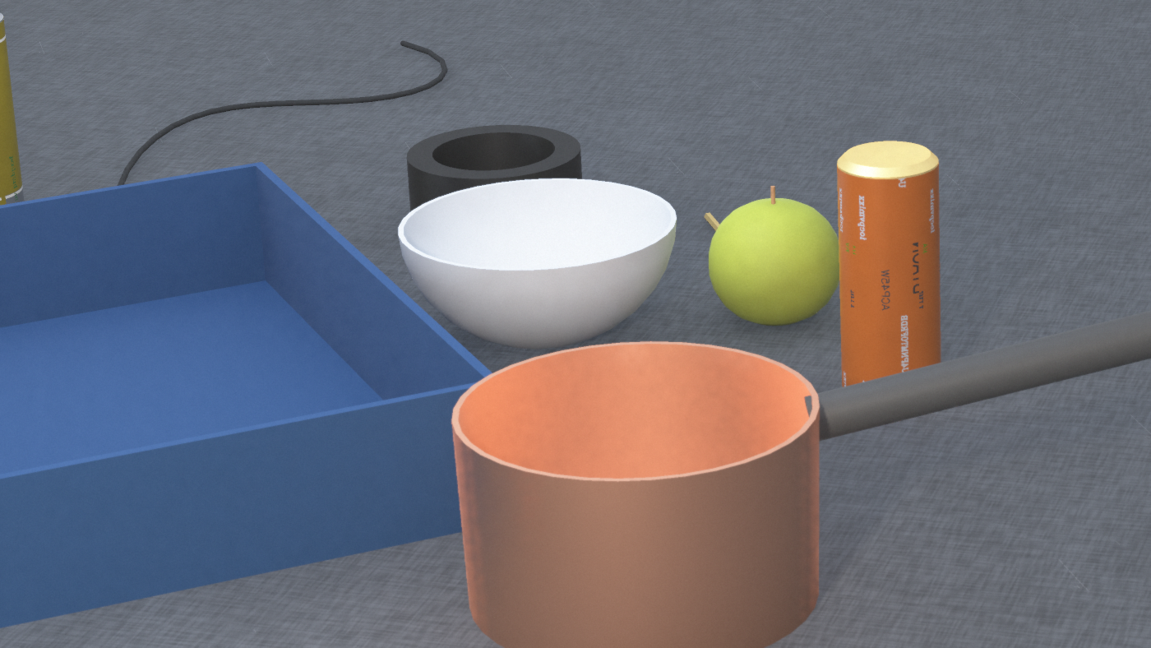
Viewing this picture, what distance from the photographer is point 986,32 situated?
8.107 ft

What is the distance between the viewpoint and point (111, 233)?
1994 mm

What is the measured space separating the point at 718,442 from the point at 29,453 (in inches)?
15.19

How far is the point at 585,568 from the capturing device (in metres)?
1.520

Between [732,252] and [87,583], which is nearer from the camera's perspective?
[87,583]

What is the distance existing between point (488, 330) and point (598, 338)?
0.071 meters

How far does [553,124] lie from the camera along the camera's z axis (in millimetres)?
2314

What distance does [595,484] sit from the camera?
1502 millimetres

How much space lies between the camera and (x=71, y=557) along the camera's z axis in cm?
161.4

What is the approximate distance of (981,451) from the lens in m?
1.753

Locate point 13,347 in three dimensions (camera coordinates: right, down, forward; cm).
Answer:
(-32.2, 1.3, 195.5)

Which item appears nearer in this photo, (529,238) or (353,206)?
(529,238)

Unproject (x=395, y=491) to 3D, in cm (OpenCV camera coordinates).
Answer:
(-8.8, 8.2, 166.8)

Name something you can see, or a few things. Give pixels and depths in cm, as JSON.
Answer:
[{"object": "bowl", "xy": [538, 240], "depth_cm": 200.2}]

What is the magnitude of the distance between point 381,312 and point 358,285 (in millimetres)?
38

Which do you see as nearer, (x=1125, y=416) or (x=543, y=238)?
(x=1125, y=416)

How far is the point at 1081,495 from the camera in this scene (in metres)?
1.694

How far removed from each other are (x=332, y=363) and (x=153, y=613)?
0.317 m
